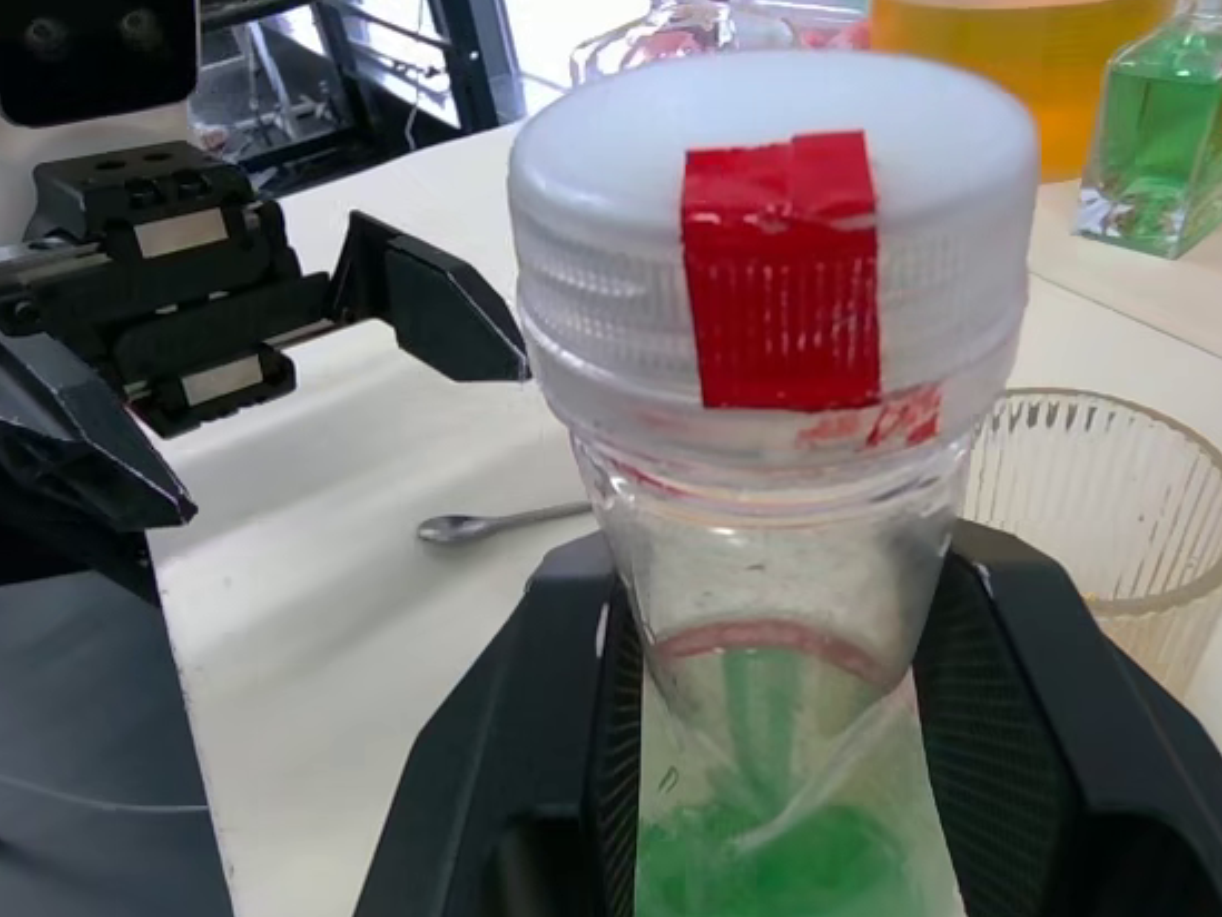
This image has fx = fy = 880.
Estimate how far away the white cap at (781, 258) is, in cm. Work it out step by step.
Physical size ≈ 3.5 cm
Opposite edges: (519, 258), (1025, 258)
Size in pixels = 1025 - 519 = 506 px
Depth = focal length * physical size / size in pixels = 880 * 3.5 / 506 = 6.1 cm
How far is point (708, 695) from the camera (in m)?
0.08
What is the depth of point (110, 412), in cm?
14.3
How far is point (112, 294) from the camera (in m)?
0.19
